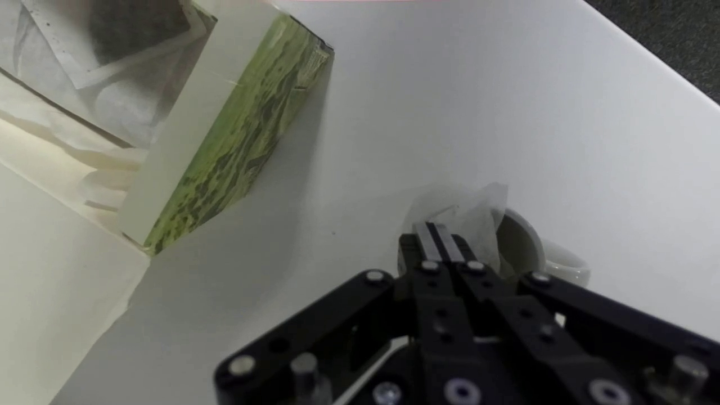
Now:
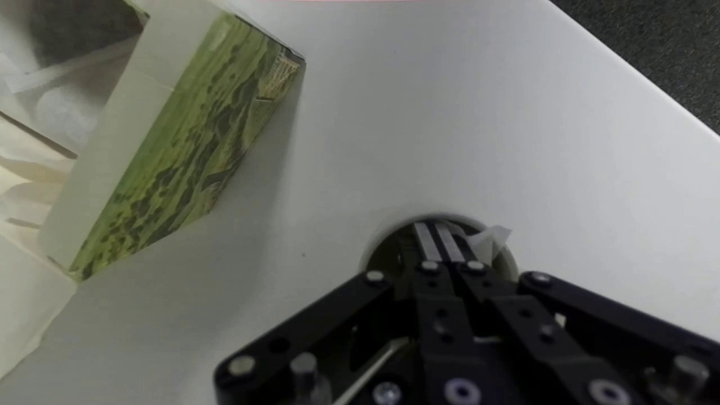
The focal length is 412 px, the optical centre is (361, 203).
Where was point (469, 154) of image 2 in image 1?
[490, 135]
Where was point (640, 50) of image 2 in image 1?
[650, 26]
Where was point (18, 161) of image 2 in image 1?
[87, 151]
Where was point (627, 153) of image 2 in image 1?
[640, 130]
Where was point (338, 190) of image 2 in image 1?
[366, 172]
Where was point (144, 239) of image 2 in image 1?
[200, 219]
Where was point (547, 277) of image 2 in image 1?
on the gripper
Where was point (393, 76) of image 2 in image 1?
[417, 63]
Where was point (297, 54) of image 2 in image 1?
[328, 45]
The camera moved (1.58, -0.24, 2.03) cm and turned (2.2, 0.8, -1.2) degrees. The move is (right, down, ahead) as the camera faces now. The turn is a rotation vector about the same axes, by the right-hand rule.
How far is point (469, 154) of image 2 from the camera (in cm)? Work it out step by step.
Same point in image 1: (490, 135)
Lens distortion: small
With the camera's turn undone = (490, 135) rotated by (-2.2, -0.8, 1.2) degrees = (484, 154)
Disparity in x = 484 − 469 = 15 px
Pixels from centre = 484 − 361 = 123 px
Depth = (focal length × move right − pixels from centre × move ahead) ÷ disparity = (412 × 1.58 − 123 × 2.03) ÷ 15 = (650.96 − 249.69) ÷ 15 = 401.27 ÷ 15 = 26.8 cm
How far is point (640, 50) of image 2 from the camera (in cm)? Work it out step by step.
Same point in image 1: (650, 26)
Lens distortion: small
With the camera's turn undone = (650, 26) rotated by (-2.2, -0.8, 1.2) degrees = (641, 52)
Disparity in y = 52 − 50 = 2 px, too small to triangulate
Depth ≈ 108.7 cm
